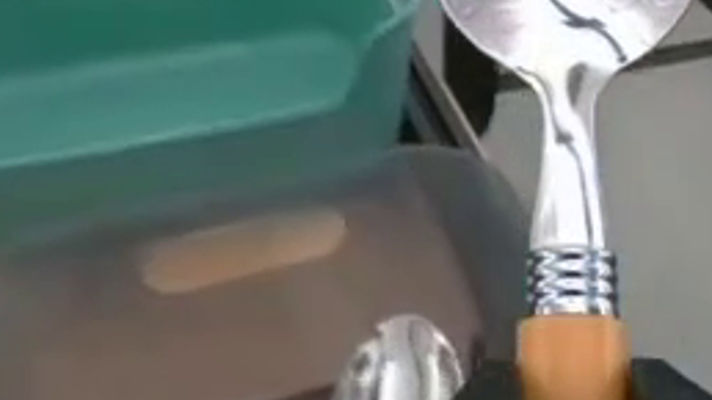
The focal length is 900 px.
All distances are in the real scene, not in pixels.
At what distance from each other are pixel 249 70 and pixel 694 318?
1131 millimetres

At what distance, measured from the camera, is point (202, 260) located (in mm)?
252

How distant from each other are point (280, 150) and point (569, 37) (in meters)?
0.22

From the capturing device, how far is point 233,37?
43.4cm

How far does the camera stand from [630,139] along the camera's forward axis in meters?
1.70

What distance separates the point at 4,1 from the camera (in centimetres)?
40.7

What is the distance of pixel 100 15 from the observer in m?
0.42

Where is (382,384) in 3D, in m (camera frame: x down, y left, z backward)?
(0.053, -0.008, -0.255)

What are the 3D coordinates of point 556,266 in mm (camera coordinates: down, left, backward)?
(8, -24, -103)

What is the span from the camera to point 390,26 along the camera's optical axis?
30.8 centimetres

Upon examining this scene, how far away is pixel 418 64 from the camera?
36.6 cm

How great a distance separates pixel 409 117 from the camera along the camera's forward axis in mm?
363

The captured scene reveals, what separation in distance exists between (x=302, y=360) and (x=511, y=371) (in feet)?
0.62

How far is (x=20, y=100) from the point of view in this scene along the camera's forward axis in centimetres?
41.8

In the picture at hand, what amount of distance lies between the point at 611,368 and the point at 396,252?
0.17m

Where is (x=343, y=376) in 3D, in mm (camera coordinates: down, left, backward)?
(52, 3, -263)
